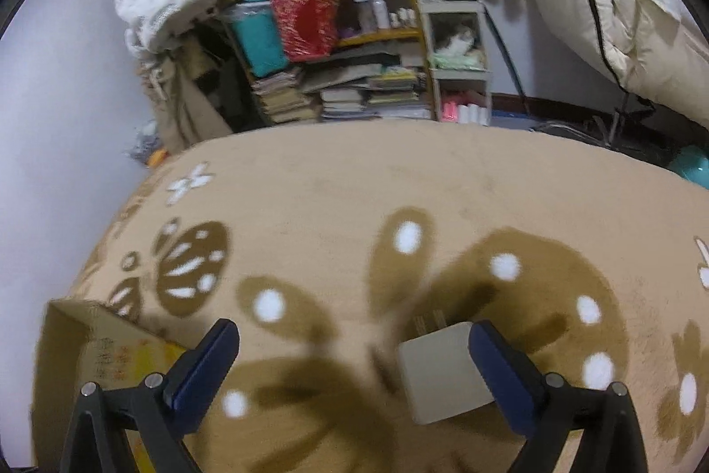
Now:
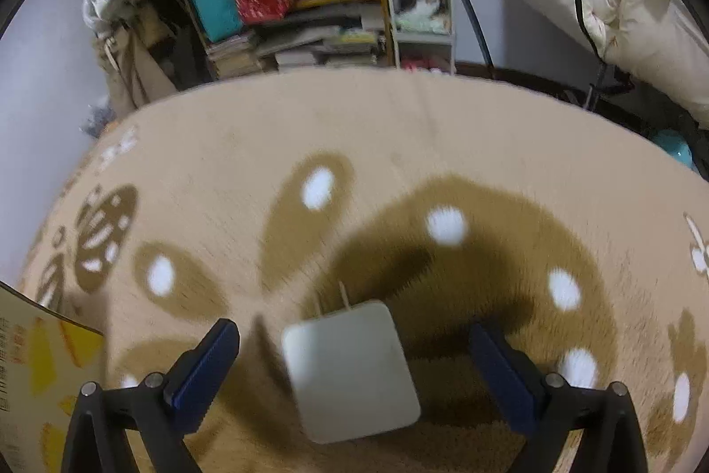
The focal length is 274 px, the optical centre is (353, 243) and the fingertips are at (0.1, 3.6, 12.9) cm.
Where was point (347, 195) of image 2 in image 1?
[431, 244]
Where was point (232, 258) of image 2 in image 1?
[339, 292]
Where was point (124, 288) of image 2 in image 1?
[226, 314]
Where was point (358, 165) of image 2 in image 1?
[437, 218]
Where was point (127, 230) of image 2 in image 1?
[223, 263]
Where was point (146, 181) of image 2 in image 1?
[237, 220]
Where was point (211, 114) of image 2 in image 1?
[291, 160]
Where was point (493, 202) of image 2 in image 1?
[540, 248]
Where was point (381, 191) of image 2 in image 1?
[457, 240]
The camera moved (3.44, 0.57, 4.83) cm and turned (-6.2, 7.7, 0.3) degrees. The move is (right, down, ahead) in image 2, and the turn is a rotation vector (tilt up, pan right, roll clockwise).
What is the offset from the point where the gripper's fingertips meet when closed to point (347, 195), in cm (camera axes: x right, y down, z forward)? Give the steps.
Same point in image 1: (431, 244)
Lens distortion: small
Corrected for the turn = (431, 244) rotated by (6.2, -7.7, -0.3) degrees = (393, 214)
Shift in x = 393 − 347 = 46 px
Pixels from centre = 393 − 353 = 40 px
Depth = (focal length × move right − pixels from centre × move ahead) / shift = (274 × 3.44 − 40 × 4.83) / 46 = (942.56 − 193.2) / 46 = 749.36 / 46 = 16.3 cm
Right of the camera = (x − centre x) × depth / focal length = (347 − 353) × 16.3 / 274 = -0.4 cm
Down from the camera = (y − centre y) × depth / focal length = (195 − 243) × 16.3 / 274 = -2.9 cm
From the fingertips = (right, down, depth) − fingertips = (-0.4, -2.9, 16.3) − (0.1, 3.6, 12.9) = (-0.5, -6.5, 3.4) cm
Between the fingers? no
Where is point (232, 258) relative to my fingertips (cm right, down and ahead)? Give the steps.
Same point in image 1: (339, 292)
Lens distortion: too large to triangulate
Depth ≈ 14.6 cm
Right of the camera ≈ -6.9 cm
Down from the camera ≈ 0.9 cm
From the fingertips = (right, down, depth) − fingertips = (-6.9, 0.9, 14.6) − (0.1, 3.6, 12.9) = (-7.0, -2.7, 1.7) cm
Between the fingers? no
